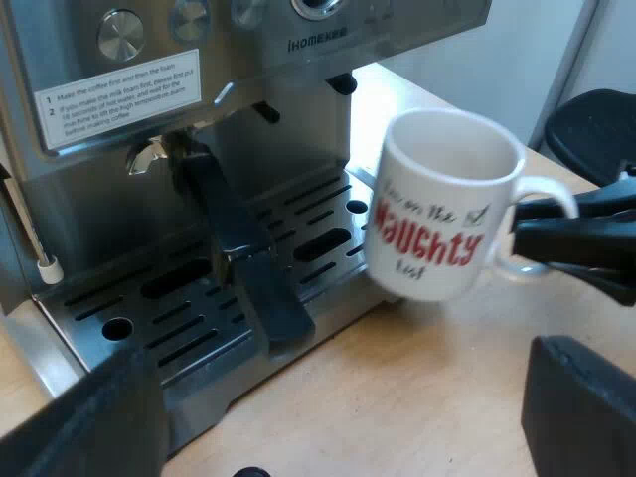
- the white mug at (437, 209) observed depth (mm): 342
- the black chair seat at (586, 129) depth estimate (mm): 1129
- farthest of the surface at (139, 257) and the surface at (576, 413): surface at (139, 257)
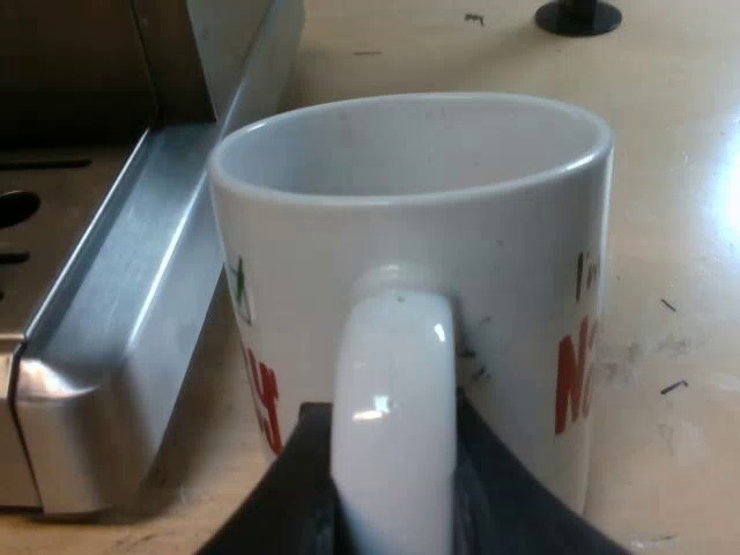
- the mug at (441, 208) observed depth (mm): 125
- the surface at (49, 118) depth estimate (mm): 255
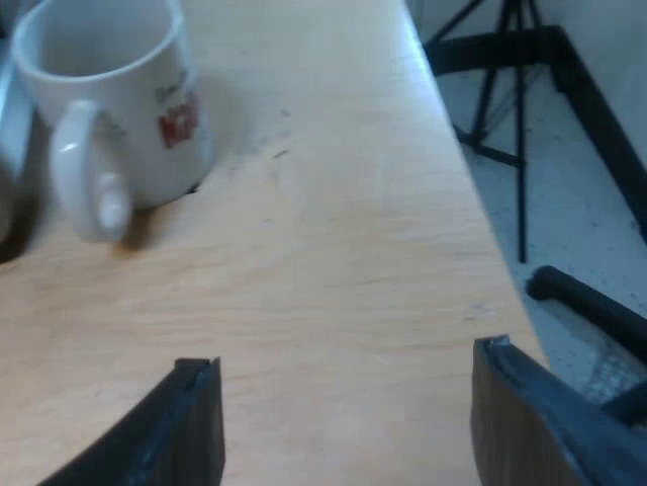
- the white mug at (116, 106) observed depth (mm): 297
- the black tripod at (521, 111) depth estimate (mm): 1192
